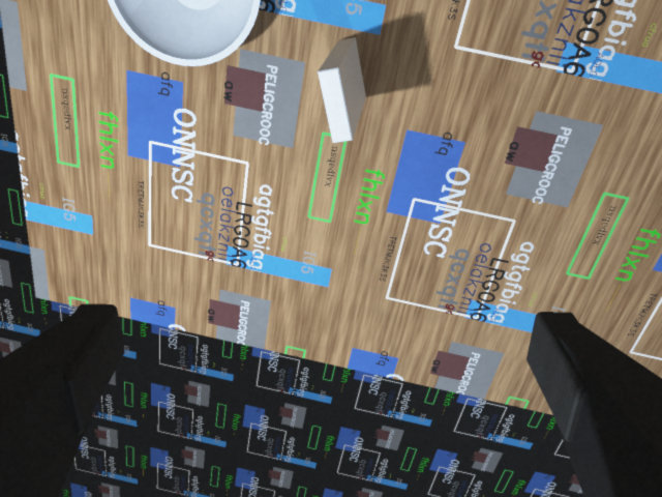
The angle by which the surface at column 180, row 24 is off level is 37 deg.
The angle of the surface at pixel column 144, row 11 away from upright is 45 deg.
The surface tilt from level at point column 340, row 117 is 1 deg.
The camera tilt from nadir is 31 deg.
